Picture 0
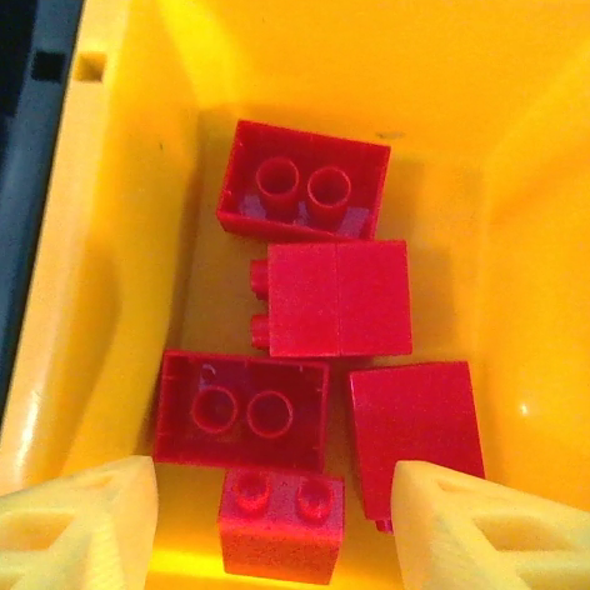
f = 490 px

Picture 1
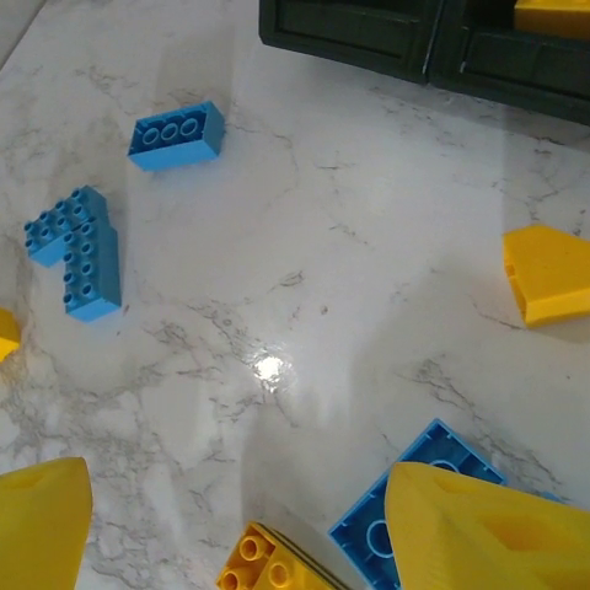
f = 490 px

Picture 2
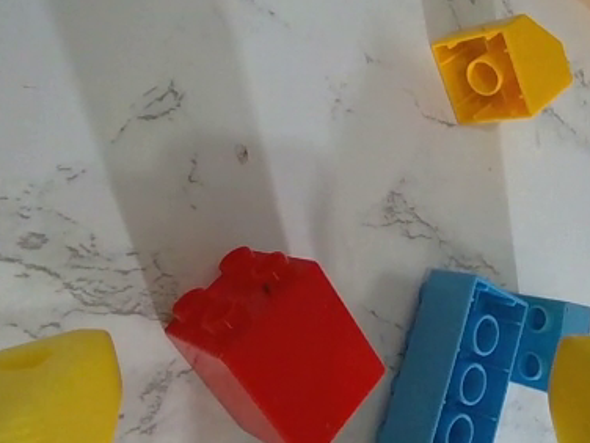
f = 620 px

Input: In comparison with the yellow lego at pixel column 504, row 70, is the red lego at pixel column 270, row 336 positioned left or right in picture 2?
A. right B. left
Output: B
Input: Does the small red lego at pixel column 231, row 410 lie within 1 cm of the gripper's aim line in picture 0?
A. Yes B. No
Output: B
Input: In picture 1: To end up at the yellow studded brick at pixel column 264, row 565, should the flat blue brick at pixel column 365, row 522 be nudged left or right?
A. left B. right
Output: A
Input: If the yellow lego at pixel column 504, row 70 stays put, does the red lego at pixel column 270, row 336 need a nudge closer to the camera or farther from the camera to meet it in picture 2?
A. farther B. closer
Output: A
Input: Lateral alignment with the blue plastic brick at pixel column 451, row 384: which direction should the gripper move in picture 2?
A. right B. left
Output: A
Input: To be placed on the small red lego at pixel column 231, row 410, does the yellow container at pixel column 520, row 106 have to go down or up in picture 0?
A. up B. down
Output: B
